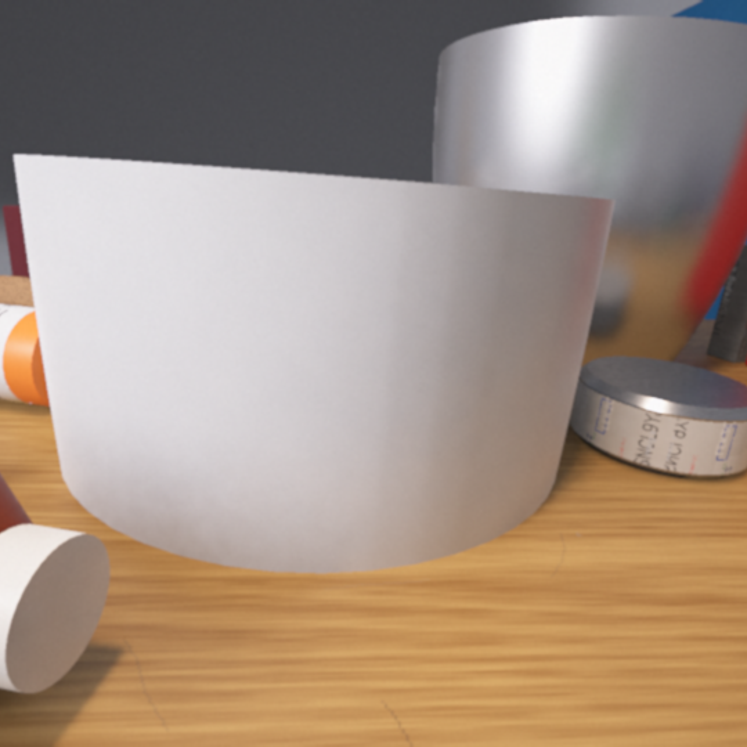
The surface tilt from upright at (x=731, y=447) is 0°.
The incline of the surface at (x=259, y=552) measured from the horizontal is 88°.
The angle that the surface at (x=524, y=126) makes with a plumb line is 2°.
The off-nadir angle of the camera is 71°.
